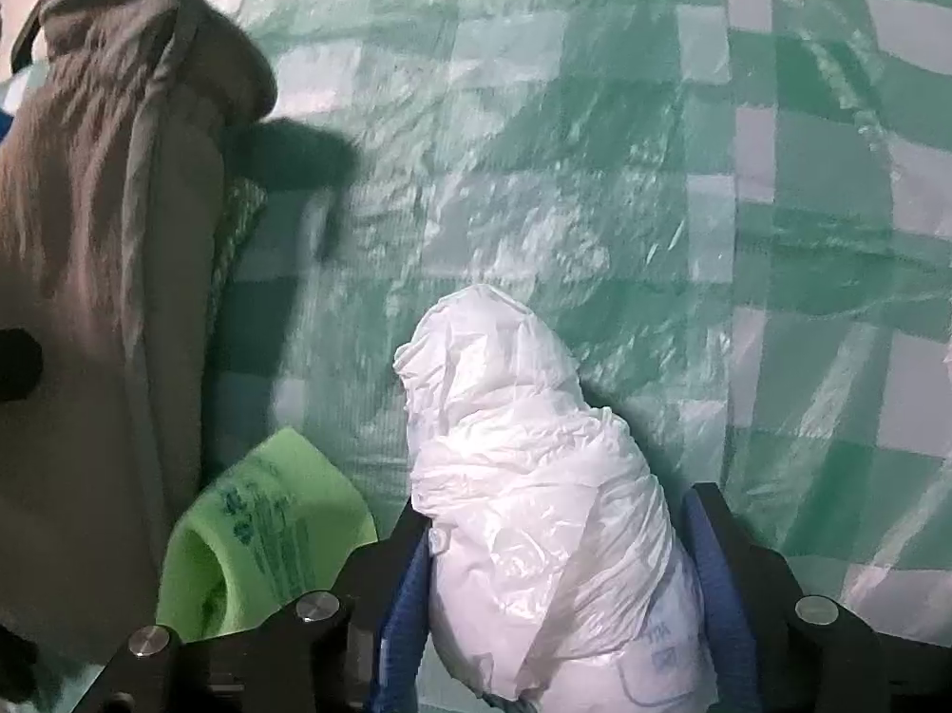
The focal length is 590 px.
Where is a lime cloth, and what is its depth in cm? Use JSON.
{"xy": [275, 527], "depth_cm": 13.3}
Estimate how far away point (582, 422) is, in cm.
10.1
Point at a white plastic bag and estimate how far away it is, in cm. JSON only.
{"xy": [565, 596], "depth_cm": 8.5}
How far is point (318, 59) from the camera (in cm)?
20.4
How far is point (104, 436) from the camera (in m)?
0.133
